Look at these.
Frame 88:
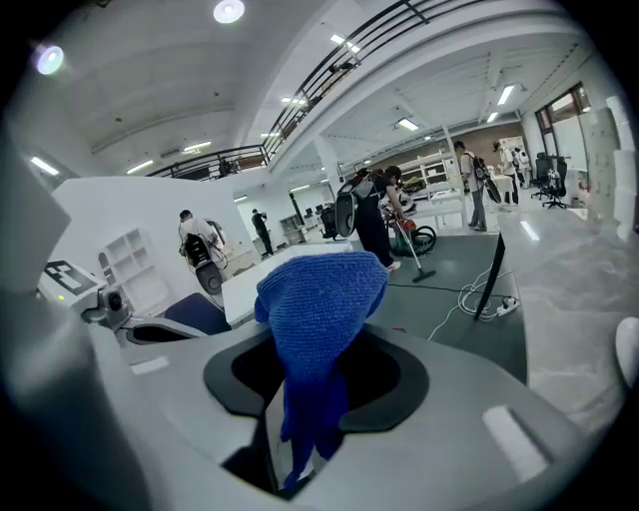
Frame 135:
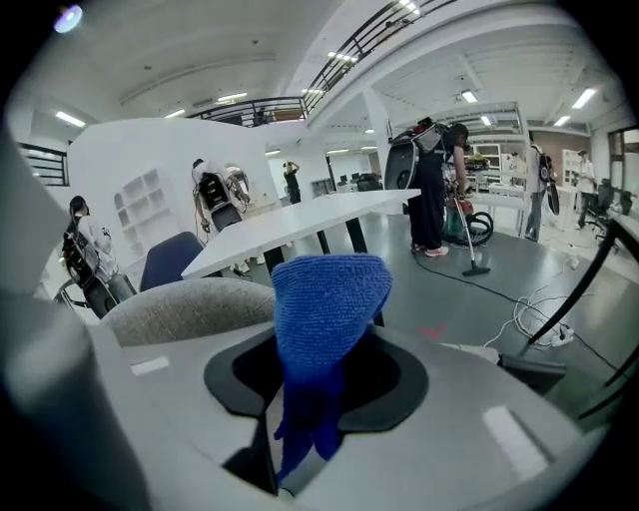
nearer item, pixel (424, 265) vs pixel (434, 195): pixel (434, 195)
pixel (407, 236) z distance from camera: 1.82 m
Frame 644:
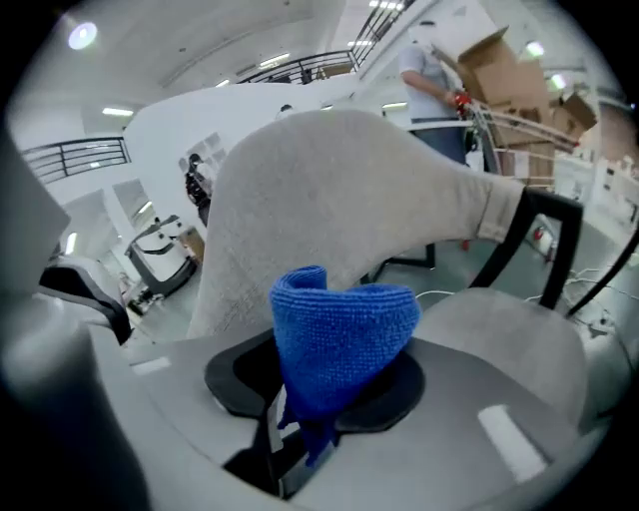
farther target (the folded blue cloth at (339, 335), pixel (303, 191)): pixel (303, 191)
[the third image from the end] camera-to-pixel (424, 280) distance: 1.33 m
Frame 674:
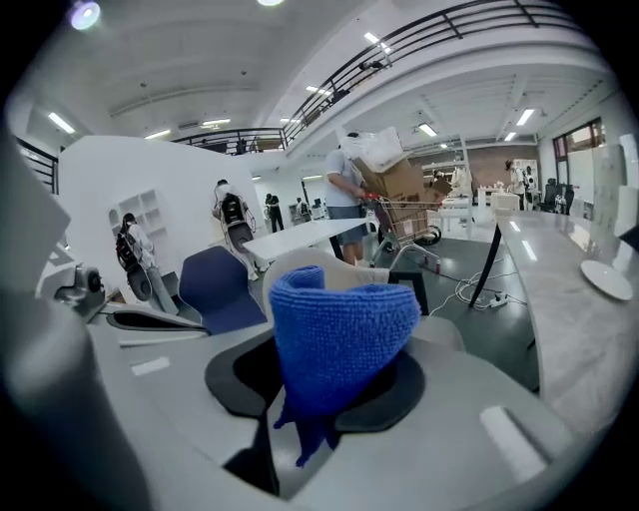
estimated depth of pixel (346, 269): 0.53 m
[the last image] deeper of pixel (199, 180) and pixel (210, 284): pixel (199, 180)
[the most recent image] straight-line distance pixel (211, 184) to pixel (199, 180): 0.23 m
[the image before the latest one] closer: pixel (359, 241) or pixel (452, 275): pixel (359, 241)
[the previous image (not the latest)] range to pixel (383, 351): 0.06 m
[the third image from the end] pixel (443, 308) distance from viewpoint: 0.78 m
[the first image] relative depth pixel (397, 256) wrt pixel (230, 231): -0.62 m
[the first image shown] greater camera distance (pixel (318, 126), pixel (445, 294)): pixel (318, 126)
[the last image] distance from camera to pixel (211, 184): 2.26 m
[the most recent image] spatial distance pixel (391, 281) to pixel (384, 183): 0.86 m
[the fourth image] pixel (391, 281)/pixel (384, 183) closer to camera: pixel (391, 281)
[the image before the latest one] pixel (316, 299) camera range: 0.06 m
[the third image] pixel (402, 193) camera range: 0.21 m
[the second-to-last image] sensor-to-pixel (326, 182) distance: 0.19 m
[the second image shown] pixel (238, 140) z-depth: 2.03 m
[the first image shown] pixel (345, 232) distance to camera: 1.53 m
